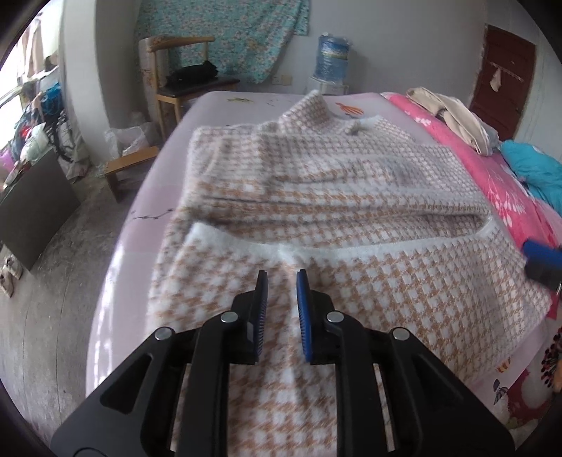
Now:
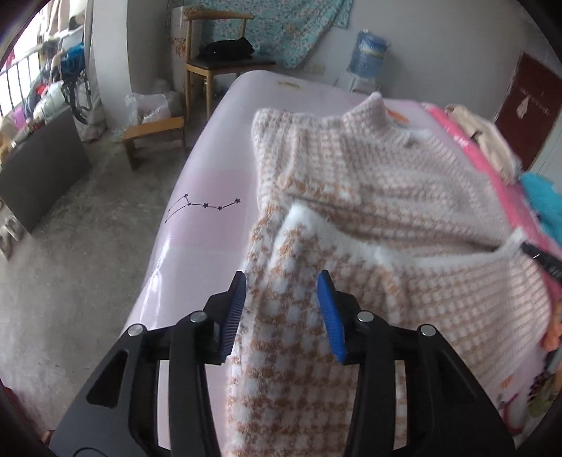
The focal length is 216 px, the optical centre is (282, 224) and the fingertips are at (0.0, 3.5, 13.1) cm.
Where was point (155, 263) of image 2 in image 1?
[109, 274]
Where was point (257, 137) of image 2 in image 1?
[191, 154]
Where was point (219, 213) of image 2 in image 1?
[155, 222]
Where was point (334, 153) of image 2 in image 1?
[251, 153]
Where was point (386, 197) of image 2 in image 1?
[302, 183]
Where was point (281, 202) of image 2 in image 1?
[192, 204]
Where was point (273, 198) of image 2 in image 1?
[186, 202]
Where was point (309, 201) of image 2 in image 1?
[218, 199]
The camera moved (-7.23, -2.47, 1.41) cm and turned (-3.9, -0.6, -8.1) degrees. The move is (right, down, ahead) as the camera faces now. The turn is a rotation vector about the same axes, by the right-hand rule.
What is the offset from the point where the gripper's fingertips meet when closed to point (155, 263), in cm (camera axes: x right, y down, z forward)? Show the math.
Match in image 1: (109, 274)
Lens distortion: too large to triangulate
Depth by eye ≈ 15.4 cm
Right of the camera ≈ -10.5 cm
Down from the camera ≈ 3.2 cm
From the fingertips = (right, down, depth) - fingertips = (-10.5, 3.2, 15.4) - (0.0, 3.5, 13.1) = (-10.5, -0.3, 2.3) cm
Would the fingertips close on that exact spot? no
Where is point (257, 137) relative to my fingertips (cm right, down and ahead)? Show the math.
Match in image 1: (191, 154)
Lens distortion: too large to triangulate
Depth by eye ≈ 23.1 cm
Right of the camera ≈ -2.9 cm
Down from the camera ≈ -9.8 cm
From the fingertips = (right, down, depth) - fingertips = (-2.9, -9.8, 23.1) - (0.0, 3.5, 13.1) = (-2.9, -13.3, 10.0) cm
Would the fingertips close on that exact spot? no
